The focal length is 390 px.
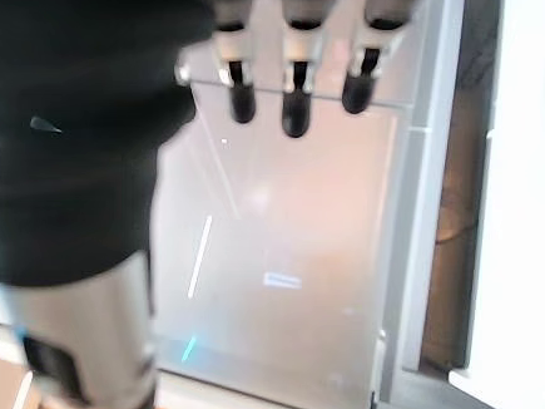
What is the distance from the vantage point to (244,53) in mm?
165

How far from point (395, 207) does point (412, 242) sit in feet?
0.18

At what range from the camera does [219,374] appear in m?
0.47

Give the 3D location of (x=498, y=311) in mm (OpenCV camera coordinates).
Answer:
(267, 128, 486)

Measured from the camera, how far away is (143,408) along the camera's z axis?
0.08 meters

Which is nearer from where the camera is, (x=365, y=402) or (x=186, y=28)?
(x=186, y=28)

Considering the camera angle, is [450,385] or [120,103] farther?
[450,385]

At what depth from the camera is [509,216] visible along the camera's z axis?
502mm

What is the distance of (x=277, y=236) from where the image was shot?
0.53 metres

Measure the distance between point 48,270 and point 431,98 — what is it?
24.57 inches

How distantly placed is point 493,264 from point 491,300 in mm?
45

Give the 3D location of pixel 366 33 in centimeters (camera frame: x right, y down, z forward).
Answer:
(3.5, -6.3, 15.2)

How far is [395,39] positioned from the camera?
15.6 centimetres

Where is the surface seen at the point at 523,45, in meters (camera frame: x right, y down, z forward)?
(0.320, -0.202, 0.538)

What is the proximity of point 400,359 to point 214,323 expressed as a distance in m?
0.25

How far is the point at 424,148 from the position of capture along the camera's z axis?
22.79 inches

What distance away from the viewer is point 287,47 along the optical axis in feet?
0.54

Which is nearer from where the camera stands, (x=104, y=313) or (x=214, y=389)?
(x=104, y=313)

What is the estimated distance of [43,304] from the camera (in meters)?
0.06

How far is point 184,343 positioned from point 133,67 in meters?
0.49

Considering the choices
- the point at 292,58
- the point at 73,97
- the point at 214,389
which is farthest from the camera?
the point at 214,389

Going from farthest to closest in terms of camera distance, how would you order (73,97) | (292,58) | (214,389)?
(214,389) > (292,58) > (73,97)
